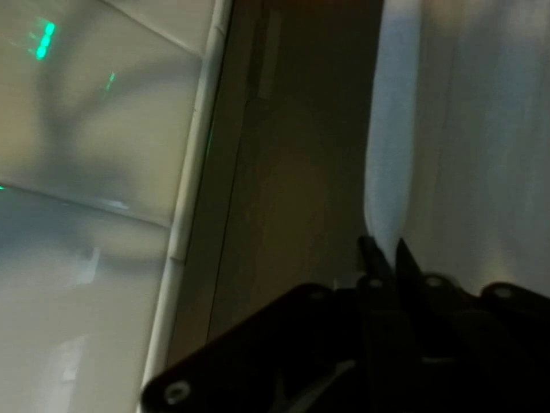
Input: If you measured from the camera, would the surface at x=165, y=88 or the surface at x=303, y=203 be closer?
A. the surface at x=303, y=203 B. the surface at x=165, y=88
Output: B
Input: The surface at x=303, y=203 is how far from the curtain at x=500, y=144?
A. 0.19 m B. 0.10 m
Output: A
Input: As seen in the photo, which lies farther from the camera: the surface at x=236, y=329 or the curtain at x=500, y=144?
A. the curtain at x=500, y=144 B. the surface at x=236, y=329
Output: A
Input: From this vantage point, how far off is the surface at x=147, y=291?
A. 0.32 m B. 0.23 m
Output: B
Input: In this picture, how far from the camera is the surface at x=380, y=183?
A. 0.09 m B. 0.16 m
Output: B
Input: Can you tell me whether the surface at x=281, y=106 or the surface at x=28, y=163 is closer to the camera?
A. the surface at x=281, y=106 B. the surface at x=28, y=163
Output: B
Input: how far the surface at x=165, y=88 from the surface at x=147, y=291
A. 0.12 m B. 0.05 m C. 0.03 m D. 0.01 m
Output: A
